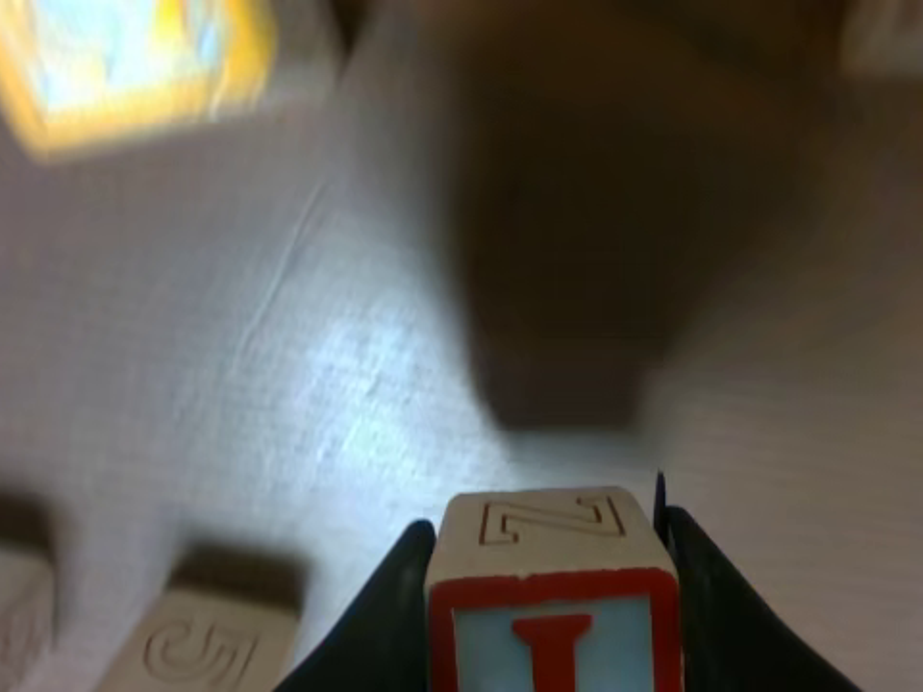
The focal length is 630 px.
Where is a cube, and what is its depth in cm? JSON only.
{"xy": [550, 579], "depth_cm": 7.0}
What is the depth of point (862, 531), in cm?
13.4
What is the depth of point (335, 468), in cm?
12.3
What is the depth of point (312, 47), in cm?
8.9
